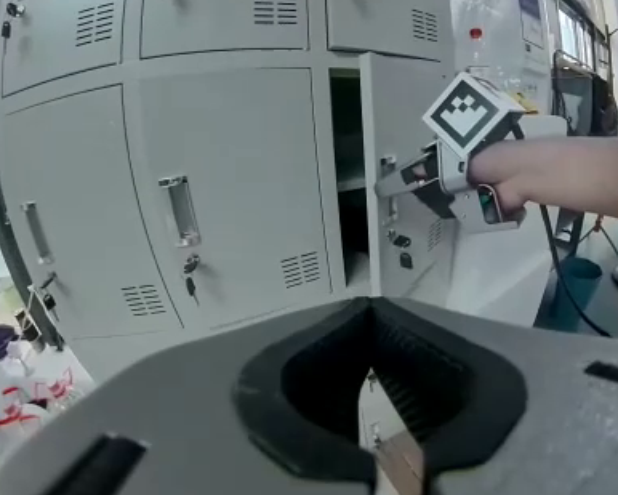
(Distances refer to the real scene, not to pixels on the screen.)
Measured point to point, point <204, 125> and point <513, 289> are 0.900 m apart.
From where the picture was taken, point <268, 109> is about 0.335 m away.
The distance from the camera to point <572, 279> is 0.753 m.
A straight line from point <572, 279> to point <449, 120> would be 1.252 m long.
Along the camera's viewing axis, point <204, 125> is 0.328 m out.
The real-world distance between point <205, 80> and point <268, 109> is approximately 0.104 m.
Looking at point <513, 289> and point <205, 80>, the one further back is point <513, 289>.
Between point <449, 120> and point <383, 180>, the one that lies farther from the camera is point <383, 180>.
